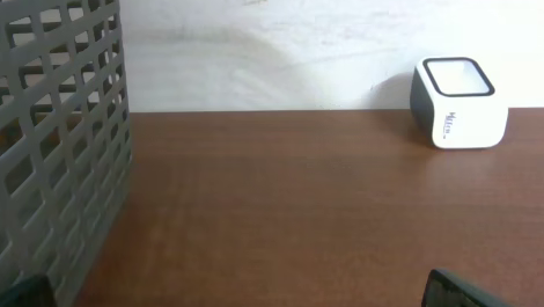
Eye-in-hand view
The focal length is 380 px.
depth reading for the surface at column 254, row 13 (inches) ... 22.4
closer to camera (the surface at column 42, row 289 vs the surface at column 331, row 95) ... surface at column 42, row 289
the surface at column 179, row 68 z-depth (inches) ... 24.1
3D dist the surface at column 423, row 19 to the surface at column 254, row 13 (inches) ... 9.7
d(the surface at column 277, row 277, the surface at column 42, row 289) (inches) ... 9.9
